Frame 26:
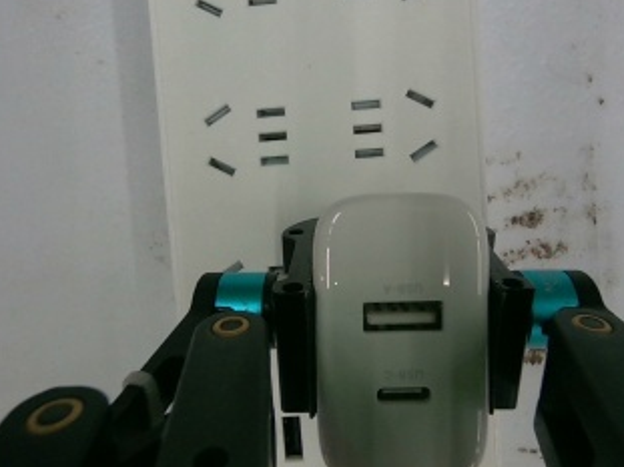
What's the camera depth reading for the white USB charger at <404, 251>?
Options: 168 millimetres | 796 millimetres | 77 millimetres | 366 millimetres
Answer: 77 millimetres
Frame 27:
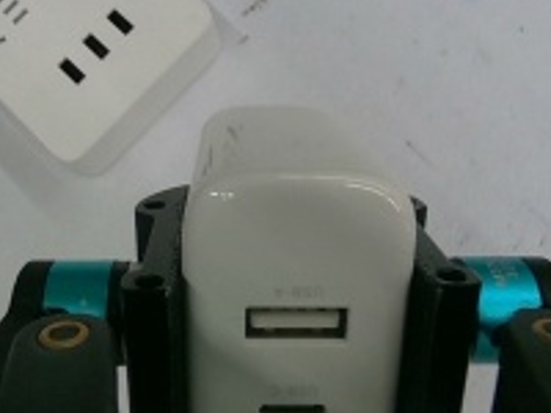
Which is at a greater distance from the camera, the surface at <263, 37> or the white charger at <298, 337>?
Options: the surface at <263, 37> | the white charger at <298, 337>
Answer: the surface at <263, 37>
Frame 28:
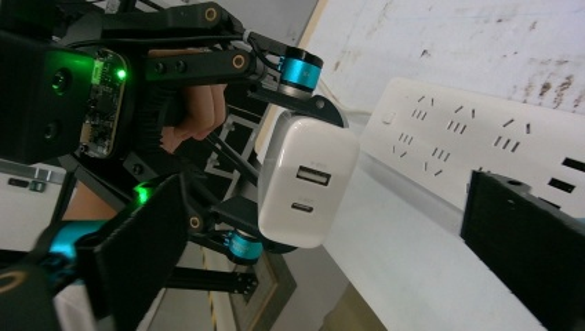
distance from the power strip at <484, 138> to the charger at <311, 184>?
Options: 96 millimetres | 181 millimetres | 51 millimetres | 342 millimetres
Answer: 181 millimetres
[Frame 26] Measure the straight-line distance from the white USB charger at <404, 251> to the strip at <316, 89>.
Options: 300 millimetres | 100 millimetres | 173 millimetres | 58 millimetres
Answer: 58 millimetres
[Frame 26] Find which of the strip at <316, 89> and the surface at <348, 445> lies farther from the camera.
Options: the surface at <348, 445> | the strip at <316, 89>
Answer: the strip at <316, 89>
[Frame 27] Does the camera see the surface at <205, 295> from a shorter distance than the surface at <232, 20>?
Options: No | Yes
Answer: Yes
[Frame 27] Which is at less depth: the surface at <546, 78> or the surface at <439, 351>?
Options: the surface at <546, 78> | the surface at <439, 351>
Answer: the surface at <439, 351>
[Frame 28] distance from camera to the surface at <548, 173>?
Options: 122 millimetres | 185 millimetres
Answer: 185 millimetres
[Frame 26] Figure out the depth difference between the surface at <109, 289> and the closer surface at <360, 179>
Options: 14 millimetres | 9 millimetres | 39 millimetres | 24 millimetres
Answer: 39 millimetres
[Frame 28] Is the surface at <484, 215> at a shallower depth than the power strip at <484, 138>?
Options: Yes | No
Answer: Yes
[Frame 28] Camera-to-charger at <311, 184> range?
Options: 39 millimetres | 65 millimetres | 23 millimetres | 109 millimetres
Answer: 109 millimetres
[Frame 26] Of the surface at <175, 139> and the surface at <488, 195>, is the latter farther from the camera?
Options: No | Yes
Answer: Yes
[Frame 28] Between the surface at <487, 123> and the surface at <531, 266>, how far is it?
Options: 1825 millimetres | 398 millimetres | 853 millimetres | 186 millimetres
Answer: 186 millimetres
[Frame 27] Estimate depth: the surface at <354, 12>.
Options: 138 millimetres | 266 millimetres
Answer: 266 millimetres
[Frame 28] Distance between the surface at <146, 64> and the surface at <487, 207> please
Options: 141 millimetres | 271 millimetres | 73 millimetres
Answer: 141 millimetres
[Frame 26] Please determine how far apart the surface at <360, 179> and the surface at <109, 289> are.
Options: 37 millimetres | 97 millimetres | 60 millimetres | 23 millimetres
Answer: 97 millimetres
